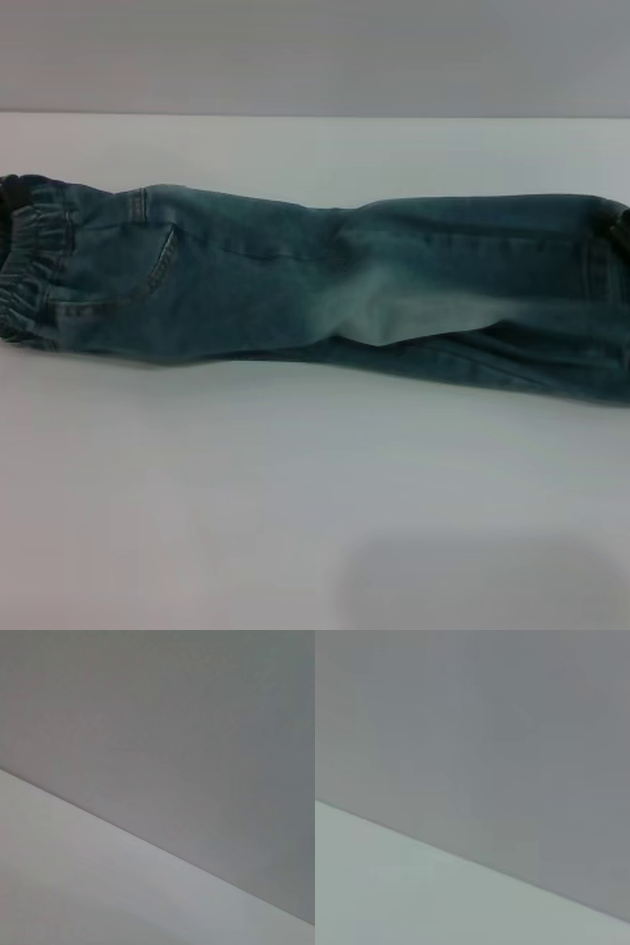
Could you work out the distance between pixel (x=431, y=715) and pixel (x=552, y=883) in millimeters?

Approximately 102 mm.

From the camera, how far is pixel (x=603, y=883) in millimeters?

406 mm.

Pixel (x=603, y=883) to pixel (x=596, y=772), how far in millimeters?

It's about 54 mm.

Depth estimate for pixel (x=552, y=883), please. Give it in millimeters.

About 423 mm from the camera.

